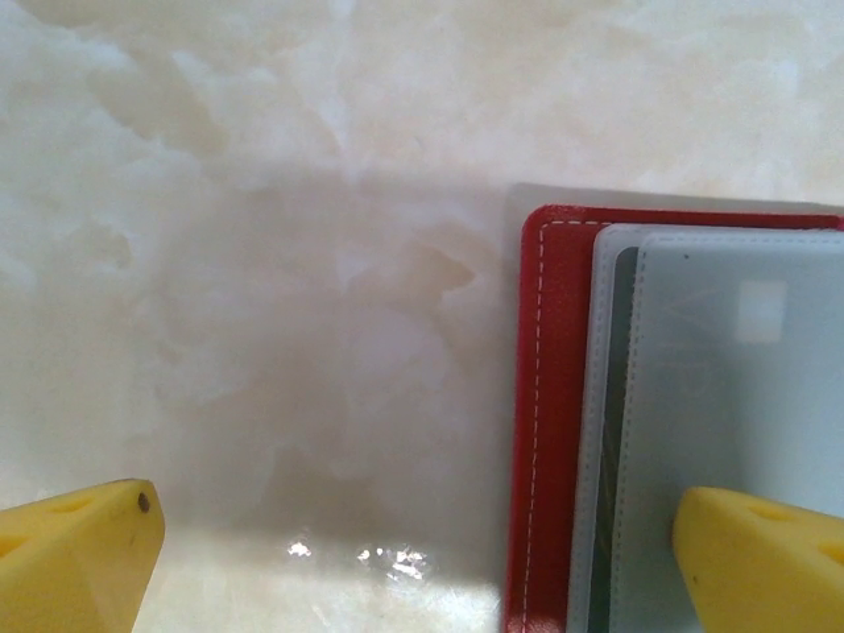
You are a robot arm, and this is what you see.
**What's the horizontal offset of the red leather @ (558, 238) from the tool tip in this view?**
Right 2.6 centimeters.

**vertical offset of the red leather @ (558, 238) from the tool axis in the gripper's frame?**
Up 4.3 centimeters.

